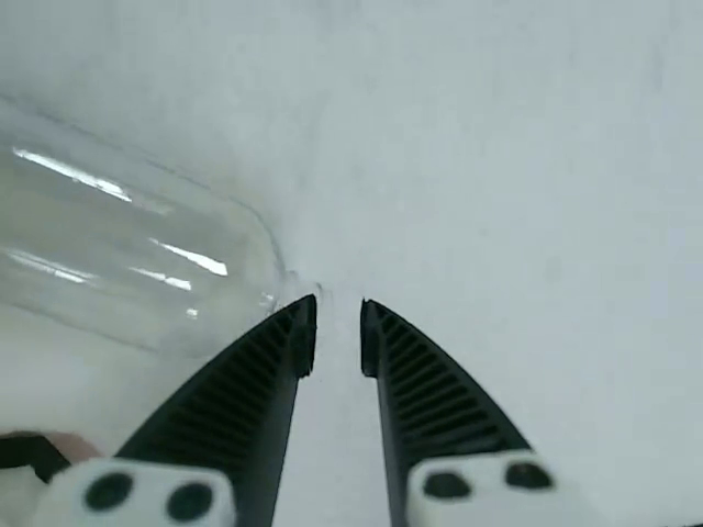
Prompt: For my depth test, please say which of the surface at (571, 179) and the surface at (413, 48) is the farther object. Use a full sentence.
Response: Between the surface at (571, 179) and the surface at (413, 48), the one lying at greater depth is the surface at (571, 179).

Prompt: Answer this for the image: the surface at (381, 266) closer to the camera than the surface at (635, 448)? (yes/no)
Response: Yes

Prompt: Less than 60 millimeters between the lens and the surface at (90, 300)? (yes/no)
Response: No

Prompt: What's the range from the camera to the surface at (648, 201)? Use a full sentence.
Response: The depth of the surface at (648, 201) is 191 millimeters.

Prompt: Let me know the depth of the surface at (640, 179). Use a full sentence.
Response: Along the camera's viewing axis, the surface at (640, 179) is 188 millimeters out.

Prompt: Could you tell me how far apart the surface at (90, 300) and the surface at (571, 179) really are? Use a full sentence.
Response: The straight-line distance between the surface at (90, 300) and the surface at (571, 179) is 164 millimeters.

Prompt: how far is the surface at (640, 179) from the surface at (648, 201) in real life
Use a full sentence.
Response: As the crow flies, the surface at (648, 201) to the surface at (640, 179) is 10 millimeters.

